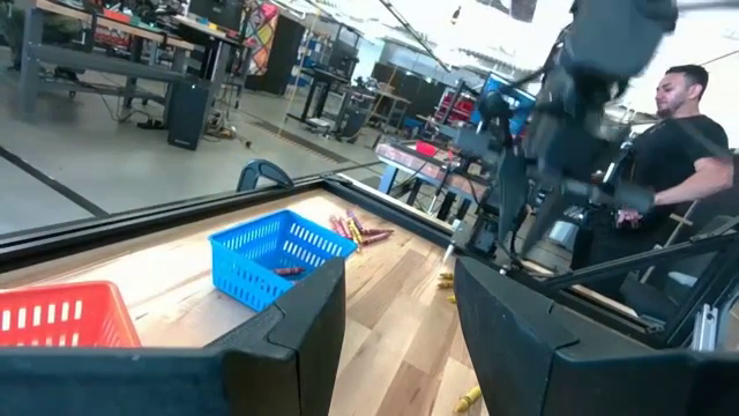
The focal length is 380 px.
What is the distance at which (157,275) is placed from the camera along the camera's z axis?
14.63 inches

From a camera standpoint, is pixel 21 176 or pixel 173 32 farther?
pixel 173 32

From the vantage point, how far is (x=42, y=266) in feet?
1.07

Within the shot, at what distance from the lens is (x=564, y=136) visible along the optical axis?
0.32m

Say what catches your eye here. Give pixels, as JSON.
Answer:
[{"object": "person", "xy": [681, 127]}, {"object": "crayon", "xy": [289, 269]}]

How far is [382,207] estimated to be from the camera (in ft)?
2.65

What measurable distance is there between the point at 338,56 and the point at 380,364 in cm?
504.4

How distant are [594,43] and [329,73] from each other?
5.07 metres

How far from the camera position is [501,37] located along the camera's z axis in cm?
431.4

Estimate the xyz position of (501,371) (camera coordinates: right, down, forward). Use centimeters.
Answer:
(2.7, 3.3, 7.7)

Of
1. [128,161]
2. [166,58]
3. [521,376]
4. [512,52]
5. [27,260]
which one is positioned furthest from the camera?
[512,52]

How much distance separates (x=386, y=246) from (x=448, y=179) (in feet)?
4.02

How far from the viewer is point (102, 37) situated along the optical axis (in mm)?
3180

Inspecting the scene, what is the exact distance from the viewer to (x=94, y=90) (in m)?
3.11

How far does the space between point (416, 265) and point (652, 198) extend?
14.36 inches

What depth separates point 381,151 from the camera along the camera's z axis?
188.4cm

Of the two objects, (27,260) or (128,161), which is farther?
(128,161)

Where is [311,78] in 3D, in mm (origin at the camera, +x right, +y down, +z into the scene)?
(-824, -1811, 5081)
